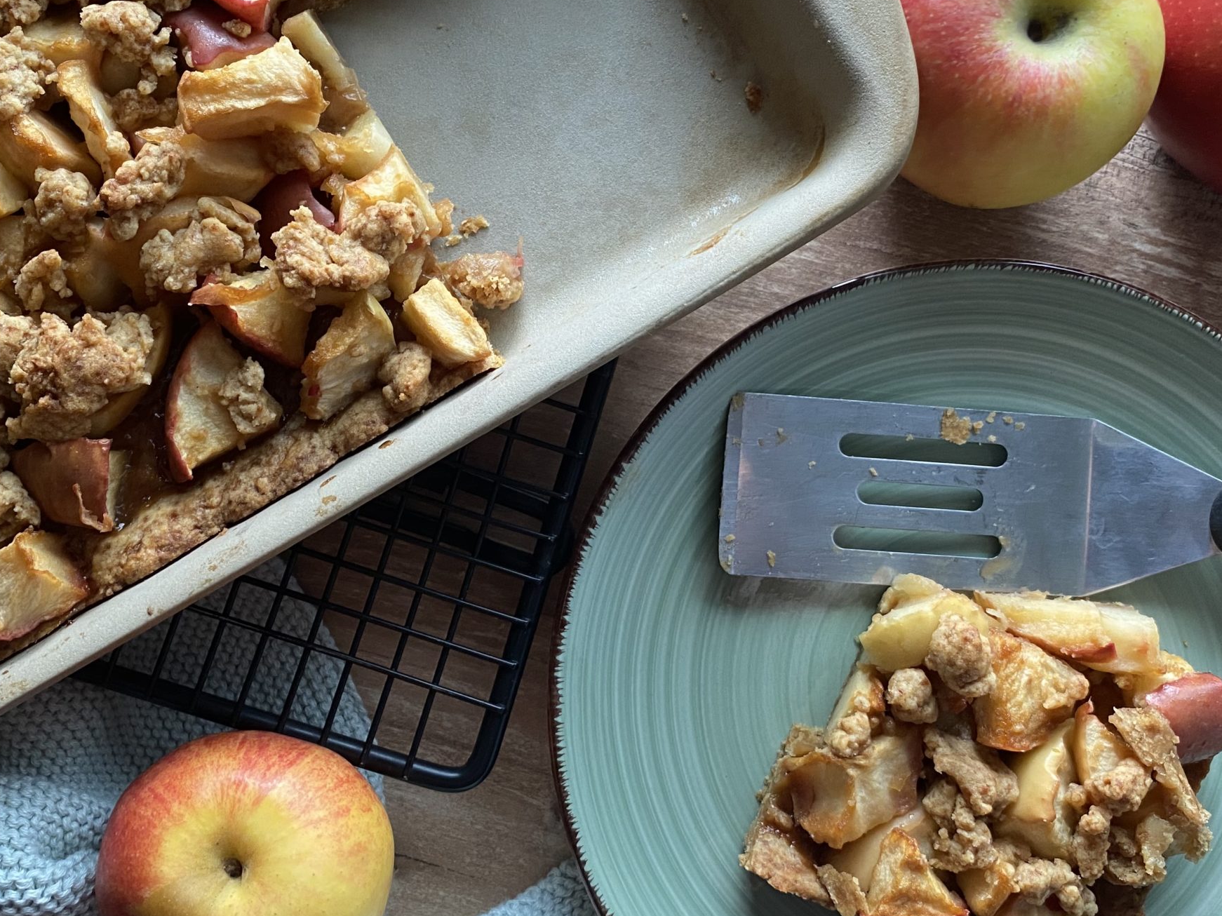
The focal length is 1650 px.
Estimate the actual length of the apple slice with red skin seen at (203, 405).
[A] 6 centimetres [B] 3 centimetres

B

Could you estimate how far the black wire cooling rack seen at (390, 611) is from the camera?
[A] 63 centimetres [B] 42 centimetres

B

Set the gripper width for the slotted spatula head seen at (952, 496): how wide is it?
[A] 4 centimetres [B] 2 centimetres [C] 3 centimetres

A

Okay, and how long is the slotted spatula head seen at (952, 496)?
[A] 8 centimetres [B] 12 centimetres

B

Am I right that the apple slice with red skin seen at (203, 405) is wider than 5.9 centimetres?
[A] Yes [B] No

B

